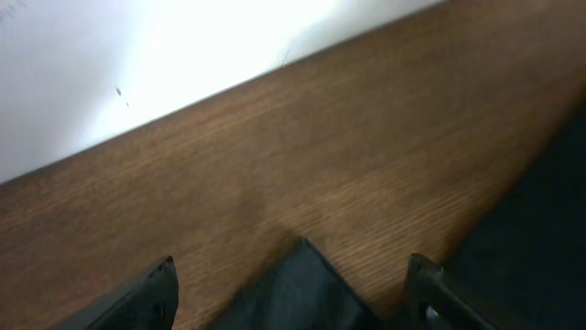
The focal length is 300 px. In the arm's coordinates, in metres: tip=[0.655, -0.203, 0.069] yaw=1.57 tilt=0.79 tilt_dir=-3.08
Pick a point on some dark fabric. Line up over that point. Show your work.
Dark fabric: at (299, 298)
Going straight down, the gripper lands at: (299, 269)
Error right in the image ≈ 0.000 m
Error up in the image ≈ -0.014 m
Image right, in the arm's axes = (cos(yaw), sin(yaw)) = (cos(1.57), sin(1.57)) = (0.001, 1.000)
Image up, in the arm's axes = (-sin(yaw), cos(yaw)) = (-1.000, 0.001)
Move = error right · image right + error up · image up = 0.000 · (0.001, 1.000) + (-0.014) · (-1.000, 0.001) = (0.014, 0.000) m
New position = tip + move = (0.655, -0.203) + (0.014, 0.000) = (0.669, -0.203) m
Length of the move = √(0.014² + 0.000²) = 0.014 m
Lined up before the move (within 0.02 m)? 0.014 < 0.02, so yes
